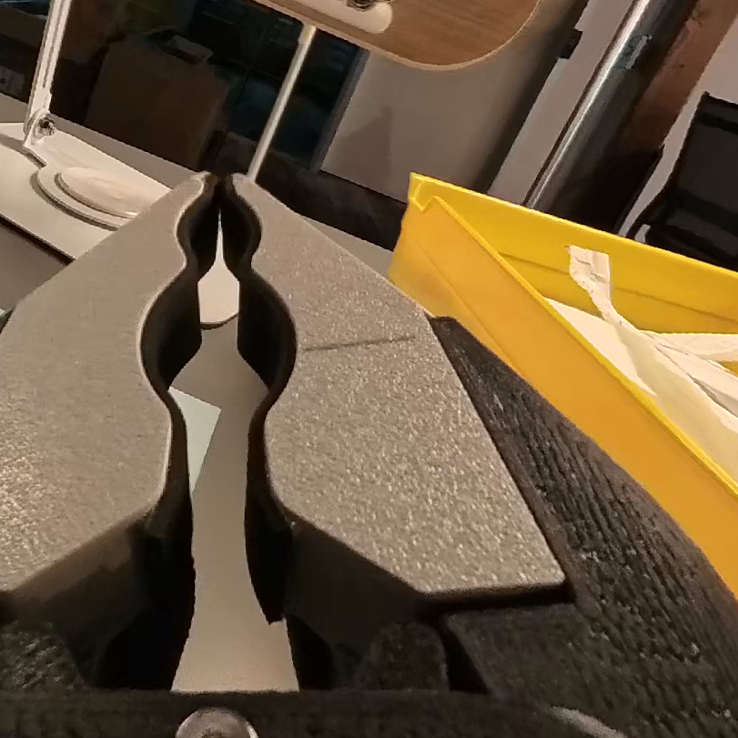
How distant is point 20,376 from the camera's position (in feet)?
0.269

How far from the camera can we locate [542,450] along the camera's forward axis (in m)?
0.085

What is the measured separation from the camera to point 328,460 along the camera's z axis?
0.080 meters

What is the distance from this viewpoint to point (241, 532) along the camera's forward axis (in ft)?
0.796

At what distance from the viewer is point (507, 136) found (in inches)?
163.89

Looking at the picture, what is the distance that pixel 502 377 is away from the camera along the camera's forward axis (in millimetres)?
93

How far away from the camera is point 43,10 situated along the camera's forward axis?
299.6 cm
